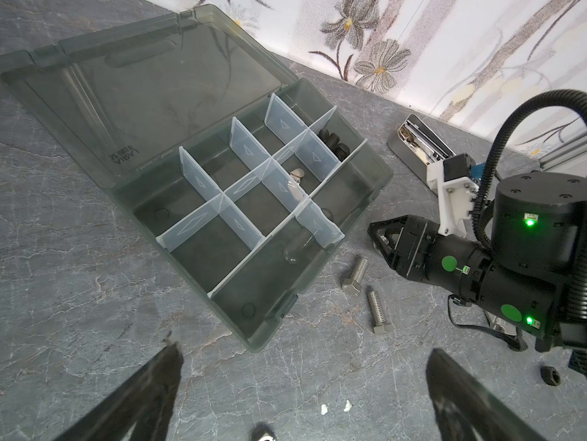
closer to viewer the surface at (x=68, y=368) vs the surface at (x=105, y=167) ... The surface at (x=68, y=368)
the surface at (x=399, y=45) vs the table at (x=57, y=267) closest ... The table at (x=57, y=267)
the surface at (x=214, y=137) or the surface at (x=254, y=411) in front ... The surface at (x=254, y=411)
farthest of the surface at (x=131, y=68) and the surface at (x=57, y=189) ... The surface at (x=131, y=68)
